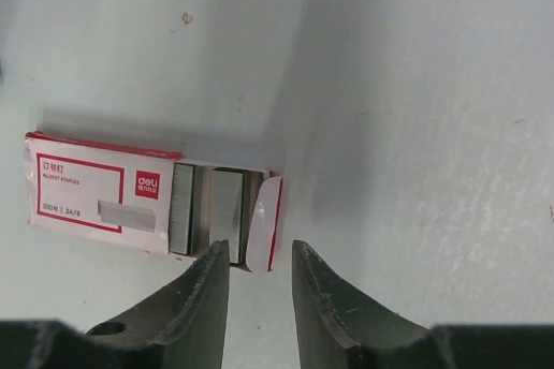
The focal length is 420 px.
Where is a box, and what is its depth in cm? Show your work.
Position in the image: (148, 200)
Edges: (139, 248), (158, 150)
Apparent span = sqrt((158 - 139)^2 + (248 - 150)^2) = 100 px
Physical span: about 4.1 cm
Distance = focal length * physical span / apparent span = 420 * 4.1 / 100 = 17.2 cm
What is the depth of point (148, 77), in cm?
16.5
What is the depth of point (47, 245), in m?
0.196
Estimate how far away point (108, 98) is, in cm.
17.1
